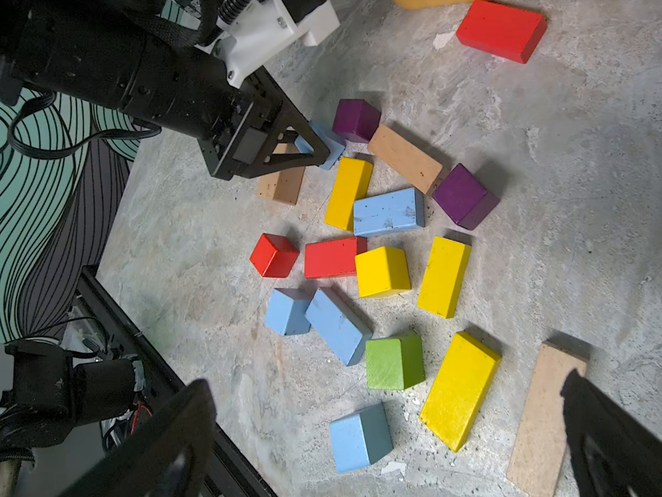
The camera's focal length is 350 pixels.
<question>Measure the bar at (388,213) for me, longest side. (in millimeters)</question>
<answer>61 mm</answer>
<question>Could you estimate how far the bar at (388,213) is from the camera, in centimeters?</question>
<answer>28.2 cm</answer>
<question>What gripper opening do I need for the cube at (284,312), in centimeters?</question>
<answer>3.4 cm</answer>
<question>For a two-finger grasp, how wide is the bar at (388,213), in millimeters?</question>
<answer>30 mm</answer>
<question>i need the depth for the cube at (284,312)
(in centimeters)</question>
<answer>30.0 cm</answer>
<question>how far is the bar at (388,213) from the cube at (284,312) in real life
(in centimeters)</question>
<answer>12.0 cm</answer>
